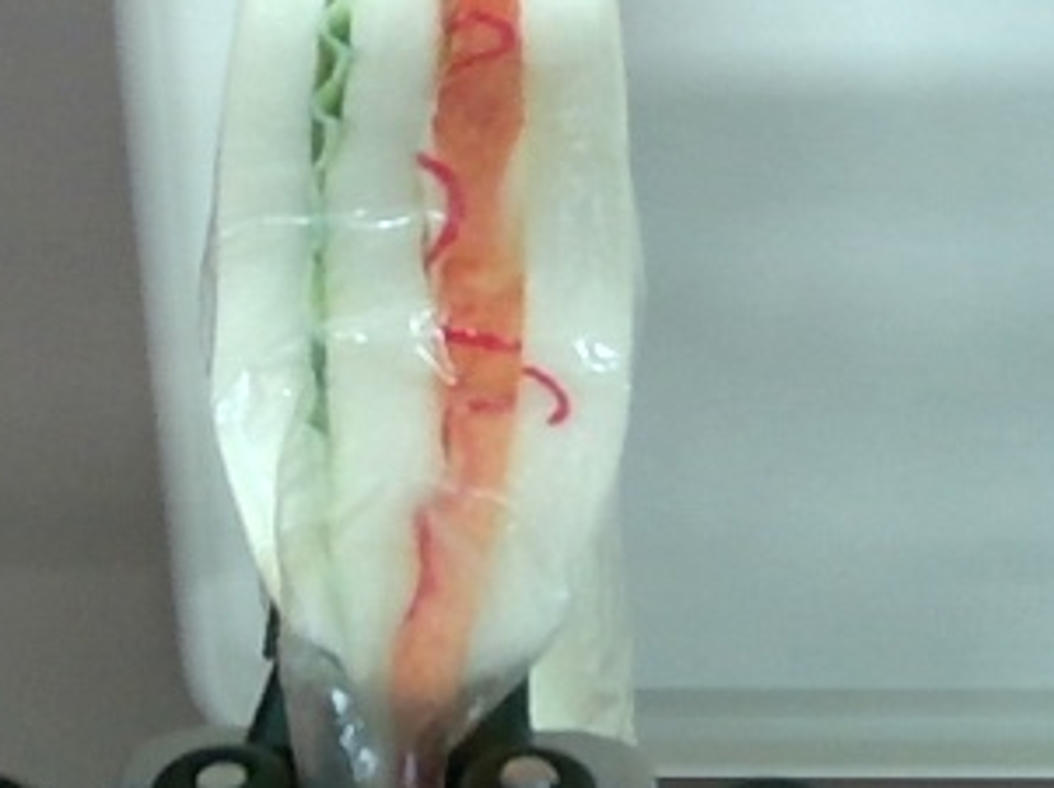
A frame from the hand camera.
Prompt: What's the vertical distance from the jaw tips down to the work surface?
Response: I'd estimate 0.161 metres.

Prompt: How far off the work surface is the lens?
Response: It's 0.303 metres up.

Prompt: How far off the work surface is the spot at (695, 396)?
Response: Its height is 0.000 metres.

